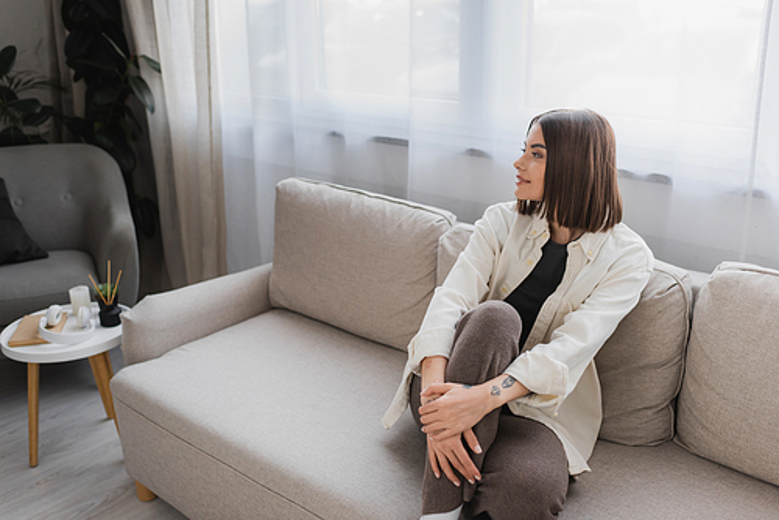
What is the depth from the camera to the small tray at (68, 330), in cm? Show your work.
Edges: (38, 329), (95, 329)
True size parallel to the image plane: about 16.5 cm
Size in pixels = 95 - 38 = 57 px
Focal length: about 620 px
Depth = focal length * true size / size in pixels = 620 * 16.5 / 57 = 179.5 cm
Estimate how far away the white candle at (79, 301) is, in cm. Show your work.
Edges: (77, 285), (77, 315)
True size parallel to the image plane: about 9.0 cm
Size in pixels = 315 - 285 = 30 px
Depth = focal length * true size / size in pixels = 620 * 9.0 / 30 = 186.0 cm
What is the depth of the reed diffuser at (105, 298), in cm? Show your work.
Edges: (107, 260), (106, 327)
True size parallel to the image plane: about 20.5 cm
Size in pixels = sqrt((107 - 106)^2 + (327 - 260)^2) = 67 px
Depth = focal length * true size / size in pixels = 620 * 20.5 / 67 = 189.7 cm
